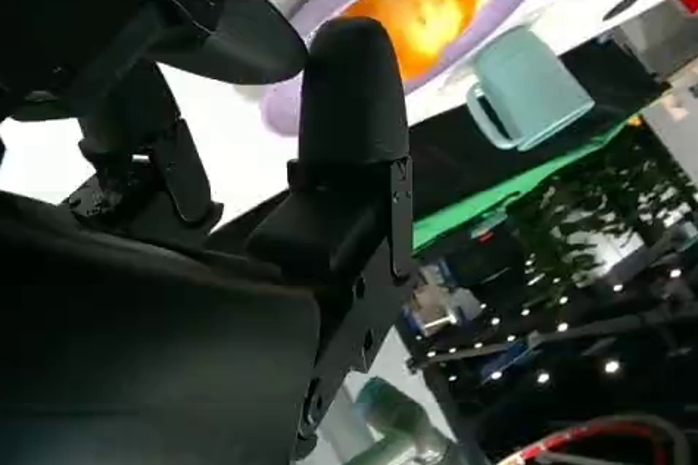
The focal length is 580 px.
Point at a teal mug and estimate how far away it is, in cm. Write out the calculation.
Pixel: (536, 99)
Edge pixels: (477, 123), (560, 61)
Apparent size = √((560 − 477)² + (123 − 61)²) = 104 px
Actual size ≈ 9.3 cm
Distance from the camera = focal length × actual size ÷ apparent size = 580 × 9.3 ÷ 104 = 51.9 cm
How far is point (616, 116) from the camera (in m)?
1.124
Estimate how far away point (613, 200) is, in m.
4.138
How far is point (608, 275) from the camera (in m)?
4.394
